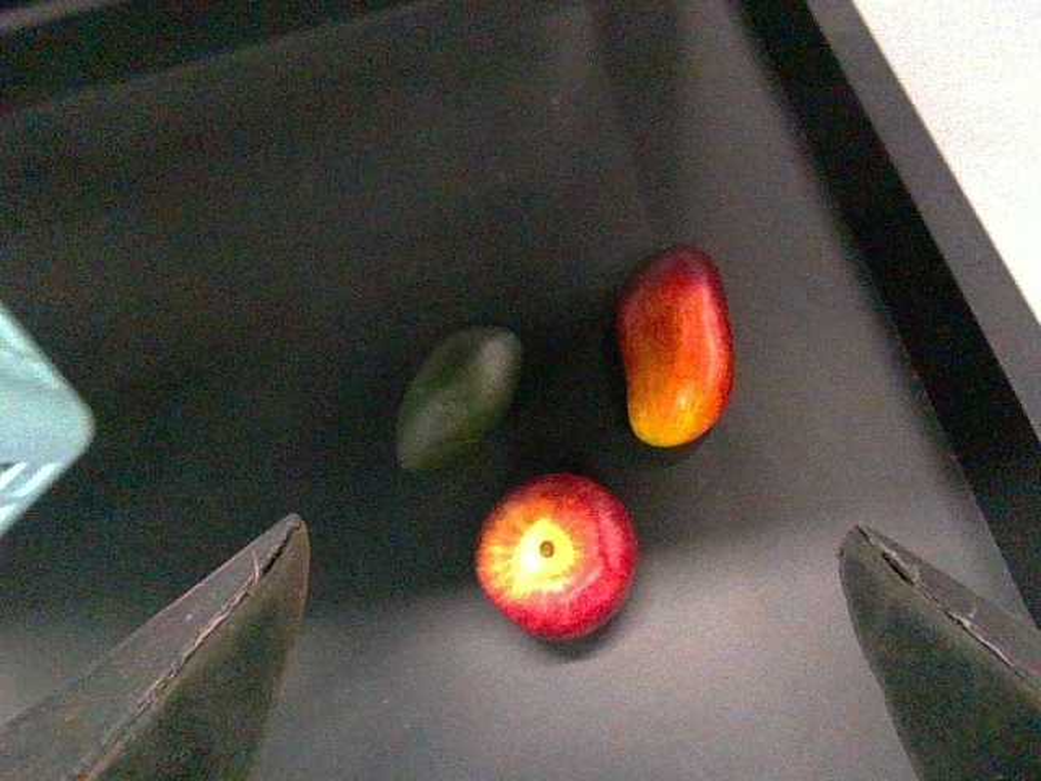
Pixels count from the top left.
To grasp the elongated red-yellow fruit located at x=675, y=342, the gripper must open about 0.061 metres.
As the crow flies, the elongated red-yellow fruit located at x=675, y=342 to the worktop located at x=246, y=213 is 0.356 metres.
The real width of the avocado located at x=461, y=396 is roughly 0.052 metres.
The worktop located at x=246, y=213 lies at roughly 0.506 metres from the camera.
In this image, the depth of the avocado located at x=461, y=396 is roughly 0.362 metres.
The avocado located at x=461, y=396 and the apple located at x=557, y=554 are 0.108 metres apart.
